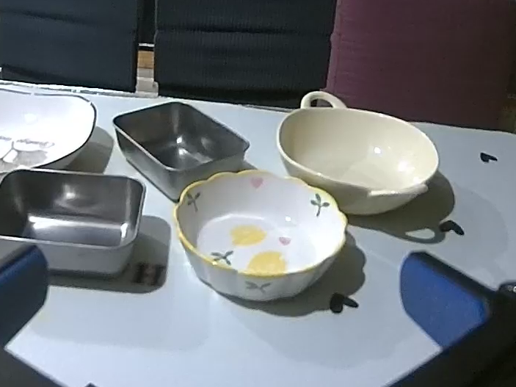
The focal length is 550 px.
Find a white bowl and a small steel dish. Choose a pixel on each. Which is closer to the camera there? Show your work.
White bowl: at (260, 237), depth ≈ 49.0 cm
Small steel dish: at (175, 144), depth ≈ 64.7 cm
Compare the depths: 49.0 < 64.7
Closer: white bowl
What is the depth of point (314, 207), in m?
0.500
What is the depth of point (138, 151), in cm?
55.7
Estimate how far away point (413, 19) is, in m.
1.878
